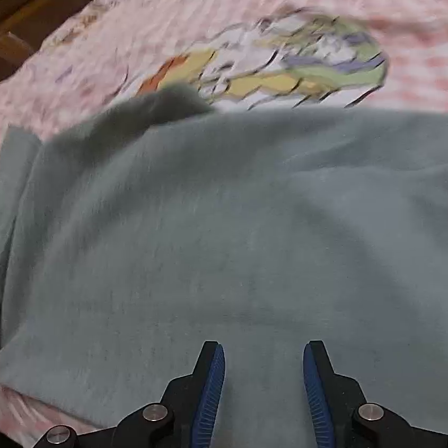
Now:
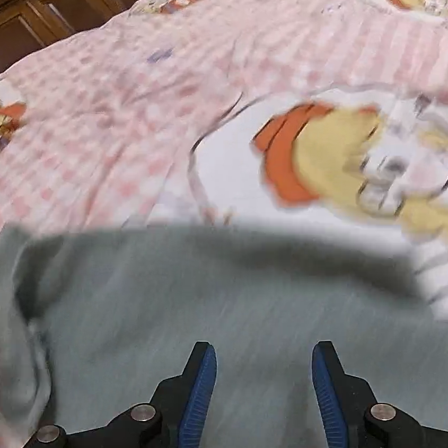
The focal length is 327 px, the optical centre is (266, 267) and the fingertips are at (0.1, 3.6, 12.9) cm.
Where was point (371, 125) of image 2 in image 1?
[212, 52]
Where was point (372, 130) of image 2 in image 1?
[212, 54]
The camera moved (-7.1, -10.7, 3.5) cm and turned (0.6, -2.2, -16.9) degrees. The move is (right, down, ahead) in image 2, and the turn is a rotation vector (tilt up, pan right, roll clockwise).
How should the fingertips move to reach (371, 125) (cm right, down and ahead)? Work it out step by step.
Same point in image 1: (212, 52)
Lens distortion: too large to triangulate
Estimated depth ≈ 25.9 cm
Right of the camera ≈ 9.3 cm
Down from the camera ≈ -12.5 cm
From the fingertips = (right, down, depth) - fingertips = (9.3, -12.5, 25.9) - (0.1, 3.6, 12.9) = (9.2, -16.1, 13.0) cm
Between the fingers? no
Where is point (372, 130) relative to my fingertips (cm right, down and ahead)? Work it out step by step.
Same point in image 1: (212, 54)
Lens distortion: too large to triangulate
Estimated depth ≈ 25.5 cm
Right of the camera ≈ 9.2 cm
Down from the camera ≈ -11.9 cm
From the fingertips = (right, down, depth) - fingertips = (9.2, -11.9, 25.5) - (0.1, 3.6, 12.9) = (9.1, -15.5, 12.6) cm
Between the fingers? no
